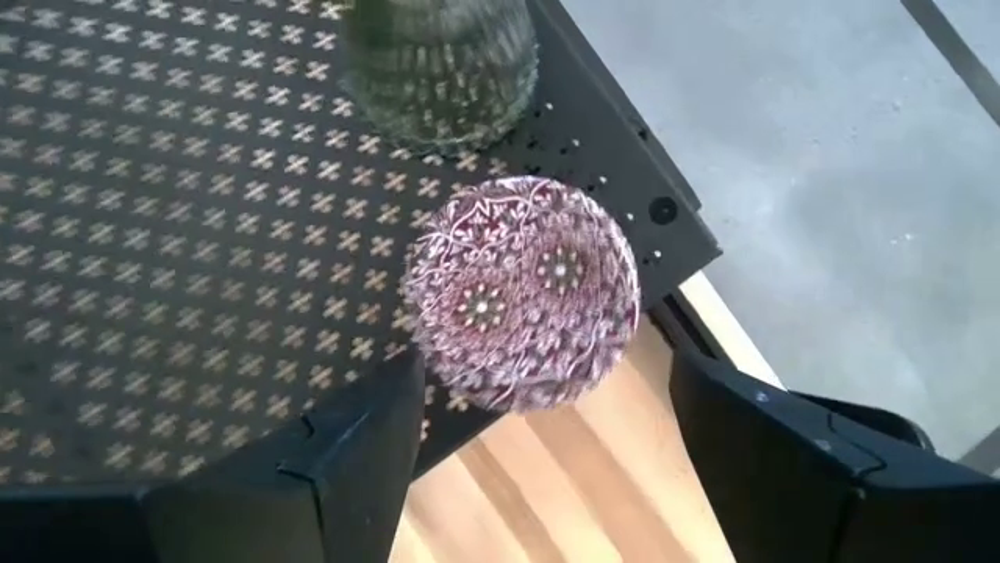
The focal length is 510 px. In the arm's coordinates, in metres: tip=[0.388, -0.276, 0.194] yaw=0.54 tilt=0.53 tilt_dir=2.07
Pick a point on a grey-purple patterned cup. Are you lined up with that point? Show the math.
Grey-purple patterned cup: pixel (524, 294)
Where the gripper would land: (549, 369)
Gap right in the image ≈ -0.006 m
Gap up in the image ≈ 0.019 m
Image right, in the arm's axes = (cos(yaw), sin(yaw)) = (cos(0.54), sin(0.54)) = (0.858, 0.514)
Image up, in the arm's axes = (-sin(yaw), cos(yaw)) = (-0.514, 0.858)
Move = gap right × image right + gap up × image up = -0.006 × (0.858, 0.514) + 0.019 × (-0.514, 0.858) = (-0.015, 0.013) m
Goal = tip + move = (0.388, -0.276) + (-0.015, 0.013) = (0.373, -0.263) m
Distance to move = √((-0.015)² + 0.013²) = 0.01985 m
Lined up (within 0.02 m)? 0.01985 < 0.02, so yes
